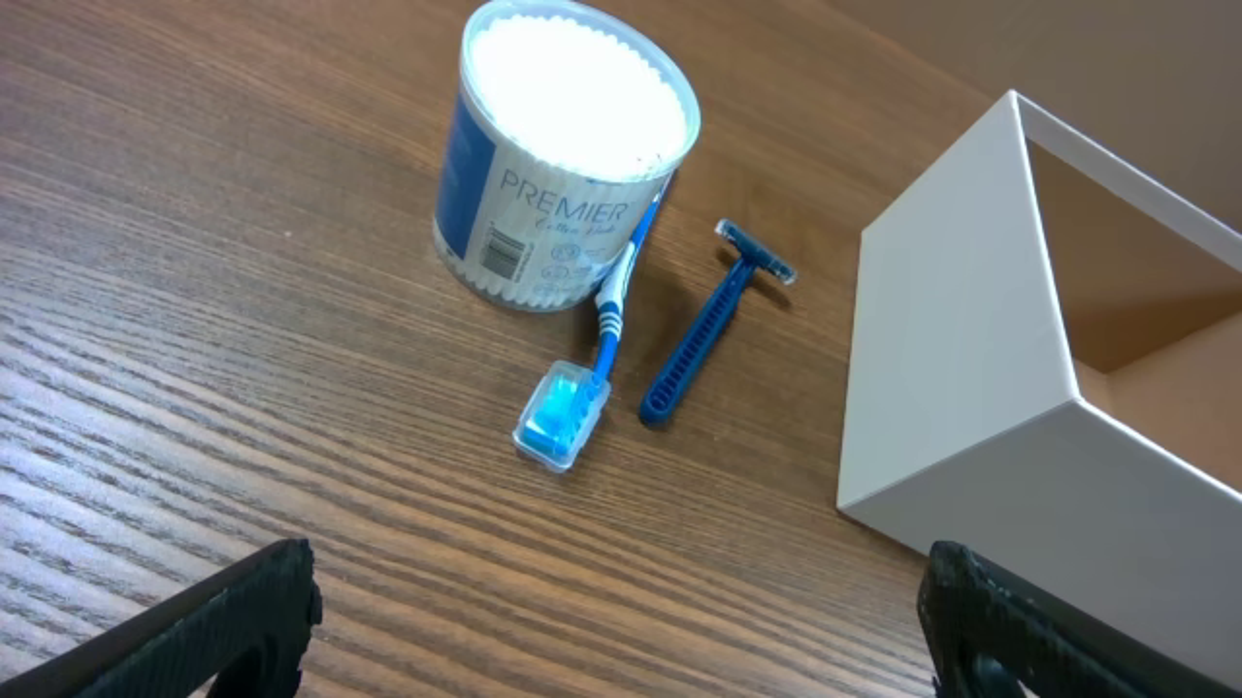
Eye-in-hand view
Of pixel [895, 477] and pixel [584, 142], pixel [895, 477] is lower.
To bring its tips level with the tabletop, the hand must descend 0.106 m.
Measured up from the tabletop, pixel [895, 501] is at 0.024 m.
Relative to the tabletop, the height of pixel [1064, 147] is 0.094 m.
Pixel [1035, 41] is 0.051 m above the tabletop.
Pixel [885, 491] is 0.025 m above the tabletop.
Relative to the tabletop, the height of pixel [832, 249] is 0.000 m.
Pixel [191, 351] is 0.000 m above the tabletop.
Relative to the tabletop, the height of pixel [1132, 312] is 0.043 m.
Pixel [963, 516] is 0.036 m above the tabletop.
